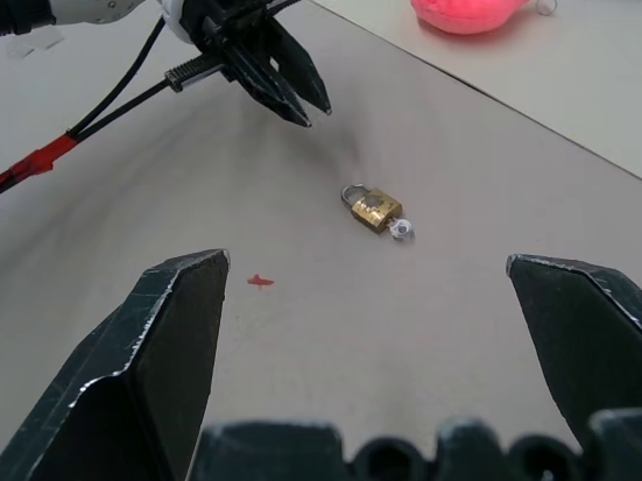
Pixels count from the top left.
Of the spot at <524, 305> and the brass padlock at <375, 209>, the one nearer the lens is the spot at <524, 305>.
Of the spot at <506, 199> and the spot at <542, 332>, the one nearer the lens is the spot at <542, 332>.
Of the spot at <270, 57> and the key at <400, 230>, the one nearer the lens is the key at <400, 230>.
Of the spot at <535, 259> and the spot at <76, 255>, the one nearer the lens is the spot at <535, 259>.
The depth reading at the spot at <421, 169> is 30 centimetres.
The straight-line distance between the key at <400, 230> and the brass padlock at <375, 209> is 2 centimetres.
